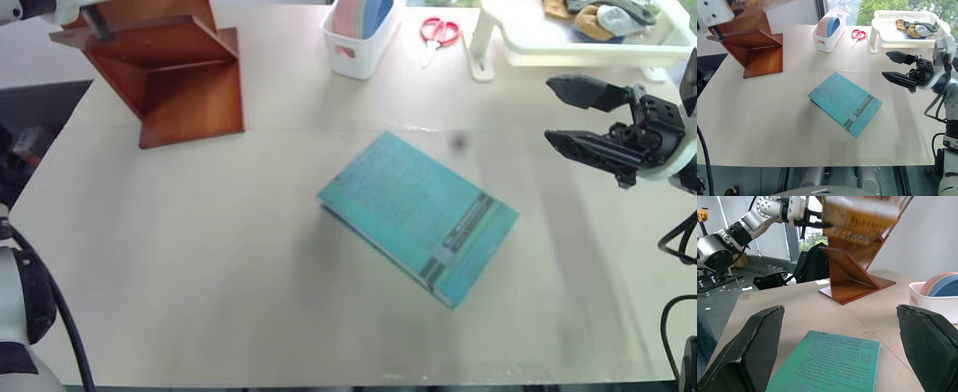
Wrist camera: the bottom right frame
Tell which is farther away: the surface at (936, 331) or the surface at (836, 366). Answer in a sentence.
It's the surface at (836, 366).
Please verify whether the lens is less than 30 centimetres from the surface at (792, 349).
No
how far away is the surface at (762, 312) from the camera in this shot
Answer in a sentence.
It's about 8.5 centimetres away.
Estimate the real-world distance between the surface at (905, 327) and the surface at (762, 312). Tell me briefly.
Looks like 7.8 centimetres.
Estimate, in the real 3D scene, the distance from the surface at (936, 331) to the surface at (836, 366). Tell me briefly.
24.2 centimetres or so.
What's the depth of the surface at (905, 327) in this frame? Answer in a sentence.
It's about 9.0 centimetres away.
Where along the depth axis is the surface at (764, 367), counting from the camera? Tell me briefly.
Estimated at 7.0 centimetres.
